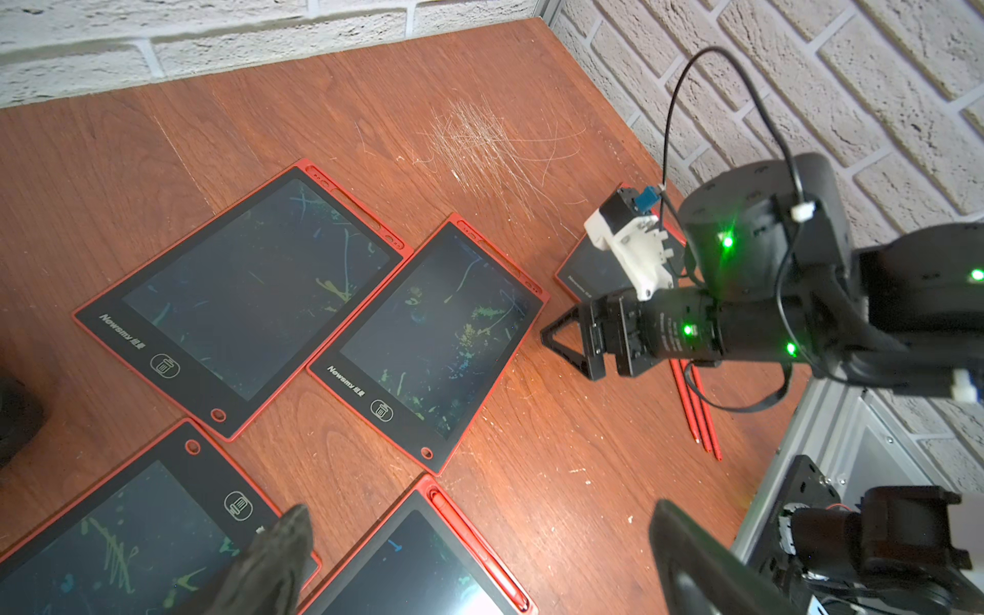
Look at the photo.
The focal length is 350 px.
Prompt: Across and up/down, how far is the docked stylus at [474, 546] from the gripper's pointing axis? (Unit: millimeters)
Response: Left by 9 mm, then down by 203 mm.

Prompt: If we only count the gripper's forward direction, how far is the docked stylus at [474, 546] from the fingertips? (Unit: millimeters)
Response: 114 mm.

